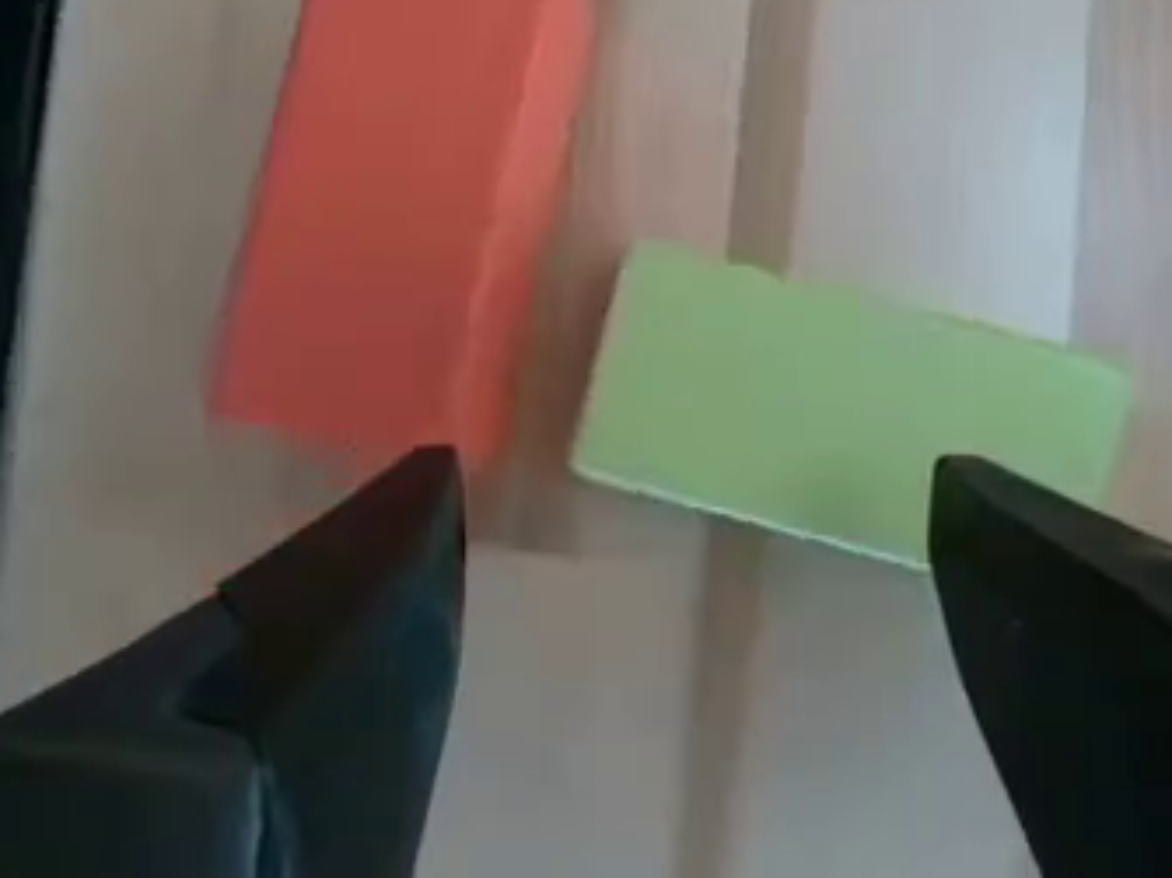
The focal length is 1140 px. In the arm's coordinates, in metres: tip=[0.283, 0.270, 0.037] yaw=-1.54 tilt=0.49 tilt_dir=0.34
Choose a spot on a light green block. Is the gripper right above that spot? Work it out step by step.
Light green block: at (844, 411)
Going straight down, the gripper lands at: (715, 483)
Offset right in the picture ≈ 0.015 m
Offset up in the picture ≈ 0.009 m
Picture right, in the arm's axes = (cos(yaw), sin(yaw)) = (cos(-1.54), sin(-1.54)) = (0.031, -1.000)
Picture up, in the arm's axes = (-sin(yaw), cos(yaw)) = (1.000, 0.031)
Move = offset right × picture right + offset up × picture up = 0.015 × (0.031, -1.000) + 0.009 × (1.000, 0.031) = (0.009, -0.015) m
Goal = tip + move = (0.283, 0.270) + (0.009, -0.015) = (0.292, 0.255) m
Distance to move = √(0.009² + (-0.015)²) = 0.017 m
Lined up (within 0.02 m)? 0.017 < 0.02, so yes
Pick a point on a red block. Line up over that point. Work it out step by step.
Red block: at (400, 176)
Going straight down, the gripper lands at: (715, 483)
Offset right in the picture ≈ -0.033 m
Offset up in the picture ≈ 0.033 m
Picture right, in the arm's axes = (cos(yaw), sin(yaw)) = (cos(-1.54), sin(-1.54)) = (0.031, -1.000)
Picture up, in the arm's axes = (-sin(yaw), cos(yaw)) = (1.000, 0.031)
Move = offset right × picture right + offset up × picture up = -0.033 × (0.031, -1.000) + 0.033 × (1.000, 0.031) = (0.032, 0.034) m
Goal = tip + move = (0.283, 0.270) + (0.032, 0.034) = (0.315, 0.304) m
Distance to move = √(0.032² + 0.034²) = 0.047 m
Lined up already (within 0.02 m)? 0.047 ≥ 0.02, so no
